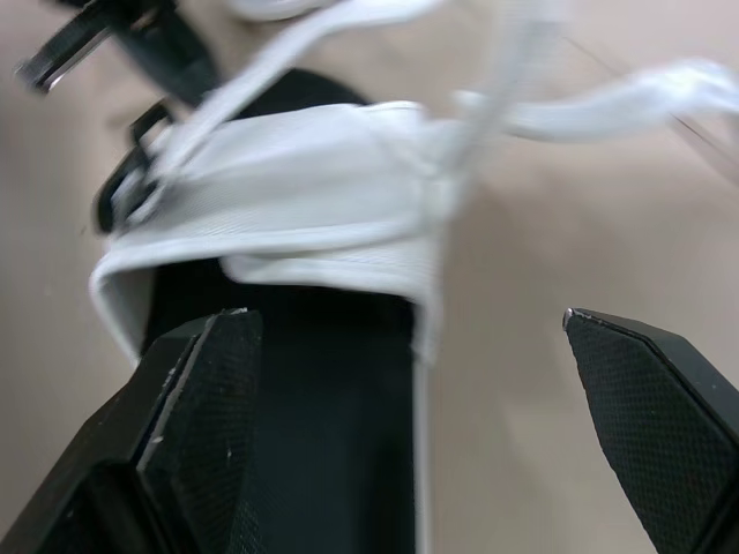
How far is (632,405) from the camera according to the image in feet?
0.25

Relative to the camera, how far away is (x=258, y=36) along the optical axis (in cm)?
24.3

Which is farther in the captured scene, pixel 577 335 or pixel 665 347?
pixel 577 335

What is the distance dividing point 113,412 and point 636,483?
0.271 feet

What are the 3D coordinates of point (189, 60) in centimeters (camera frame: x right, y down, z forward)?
(-7.6, -9.3, 18.8)

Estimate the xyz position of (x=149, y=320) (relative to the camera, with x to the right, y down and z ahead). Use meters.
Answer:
(-0.074, 0.014, 0.150)

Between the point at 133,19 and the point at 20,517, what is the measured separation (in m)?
0.20

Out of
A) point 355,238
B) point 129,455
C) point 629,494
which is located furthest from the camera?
point 355,238

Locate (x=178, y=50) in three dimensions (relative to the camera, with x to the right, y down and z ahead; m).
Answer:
(-0.081, -0.097, 0.188)

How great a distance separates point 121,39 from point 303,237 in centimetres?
13.2

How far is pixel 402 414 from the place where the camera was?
0.448 ft

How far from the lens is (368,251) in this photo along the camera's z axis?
0.445 feet

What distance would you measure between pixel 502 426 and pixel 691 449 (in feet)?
0.25

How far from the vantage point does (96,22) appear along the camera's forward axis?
18.5 centimetres

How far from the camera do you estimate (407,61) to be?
22.5 cm

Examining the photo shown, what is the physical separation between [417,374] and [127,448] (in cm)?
9.8

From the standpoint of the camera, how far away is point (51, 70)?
189mm

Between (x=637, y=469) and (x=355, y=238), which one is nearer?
(x=637, y=469)

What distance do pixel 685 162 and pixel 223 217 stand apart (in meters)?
0.21

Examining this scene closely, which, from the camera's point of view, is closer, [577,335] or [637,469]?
[637,469]

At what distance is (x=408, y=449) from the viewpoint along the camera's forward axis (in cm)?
13.3

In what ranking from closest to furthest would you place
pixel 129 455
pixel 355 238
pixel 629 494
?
pixel 129 455
pixel 629 494
pixel 355 238

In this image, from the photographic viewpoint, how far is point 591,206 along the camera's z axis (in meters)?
0.19
